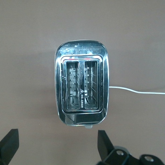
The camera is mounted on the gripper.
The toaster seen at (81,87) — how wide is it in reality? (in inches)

Roughly 6.0 inches

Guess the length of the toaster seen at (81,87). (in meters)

Roughly 0.248 meters

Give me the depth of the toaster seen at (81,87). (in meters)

Roughly 0.389 meters

